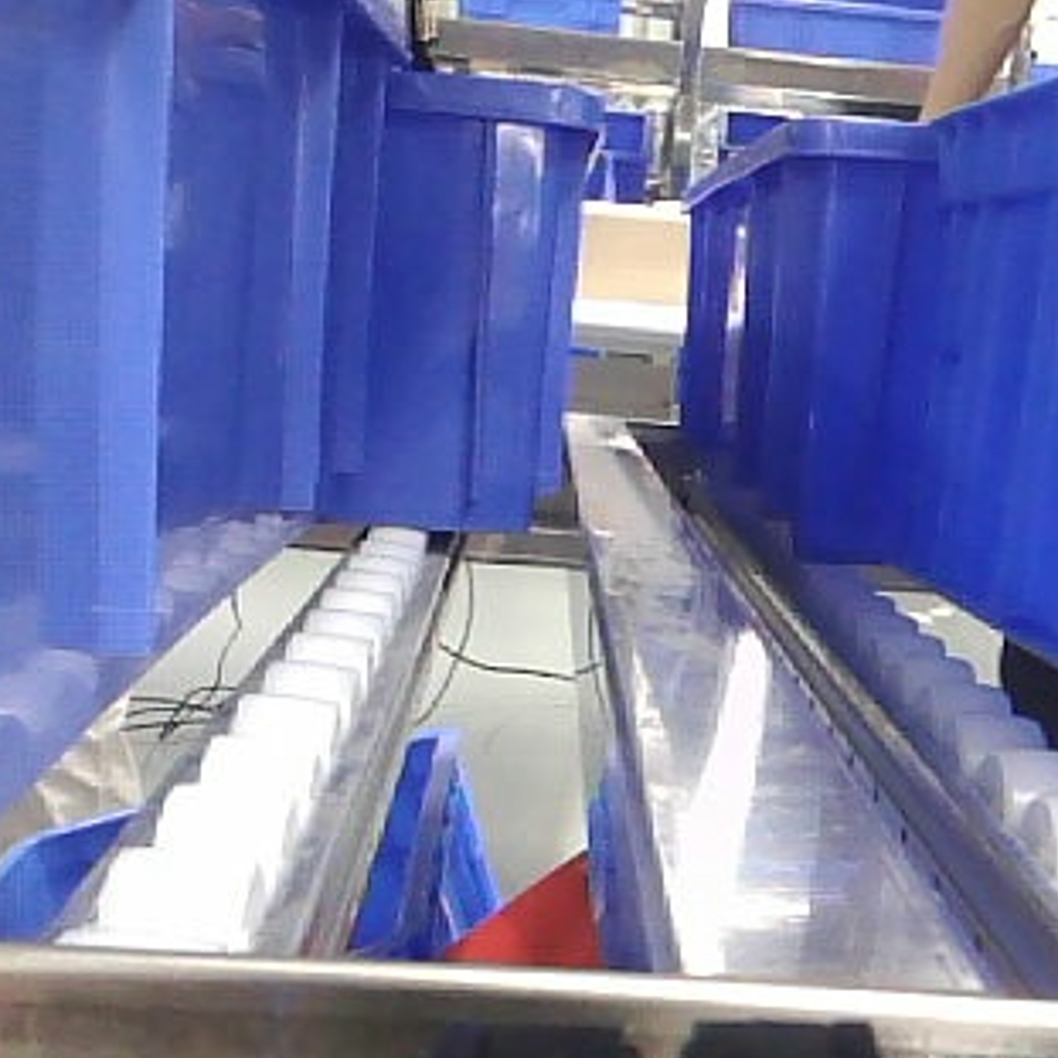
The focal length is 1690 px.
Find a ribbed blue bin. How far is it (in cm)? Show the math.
Pixel: (454, 447)
Endpoints: (437, 526), (485, 80)
Apparent size = sqrt((485 - 437)**2 + (526 - 80)**2) = 449 px
Actual size ~ 17.7 cm
Depth = focal length * actual size / apparent size = 1690 * 17.7 / 449 = 66.6 cm
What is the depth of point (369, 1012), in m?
0.20
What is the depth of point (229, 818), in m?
0.30
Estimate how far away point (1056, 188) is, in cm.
50.2
